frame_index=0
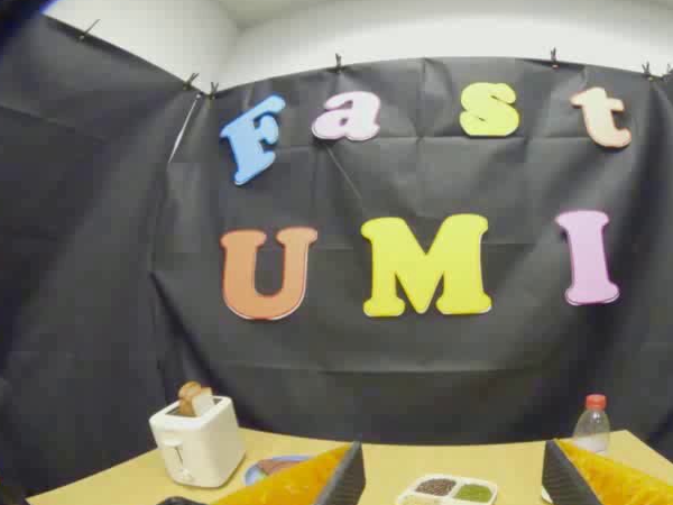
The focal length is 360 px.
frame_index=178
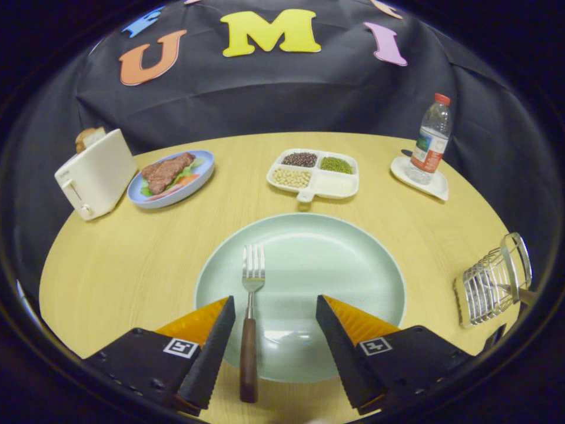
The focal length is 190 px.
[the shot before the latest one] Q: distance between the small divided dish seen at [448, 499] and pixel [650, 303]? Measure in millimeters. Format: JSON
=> {"value_mm": 849}
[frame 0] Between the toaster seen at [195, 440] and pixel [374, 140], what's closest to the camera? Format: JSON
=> {"value": "toaster seen at [195, 440]"}
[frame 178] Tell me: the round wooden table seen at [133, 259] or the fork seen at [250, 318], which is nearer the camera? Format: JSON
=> {"value": "fork"}
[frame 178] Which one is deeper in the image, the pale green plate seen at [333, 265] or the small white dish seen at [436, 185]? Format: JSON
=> {"value": "small white dish"}
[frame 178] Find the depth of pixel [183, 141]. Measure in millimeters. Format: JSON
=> {"value_mm": 627}
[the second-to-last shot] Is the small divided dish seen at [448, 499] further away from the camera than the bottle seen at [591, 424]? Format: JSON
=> {"value": true}
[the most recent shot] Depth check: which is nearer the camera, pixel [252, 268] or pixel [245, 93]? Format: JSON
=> {"value": "pixel [252, 268]"}
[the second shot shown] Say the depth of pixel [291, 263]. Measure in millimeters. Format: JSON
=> {"value_mm": 203}
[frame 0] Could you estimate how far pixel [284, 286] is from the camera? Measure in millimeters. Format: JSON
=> {"value_mm": 1042}
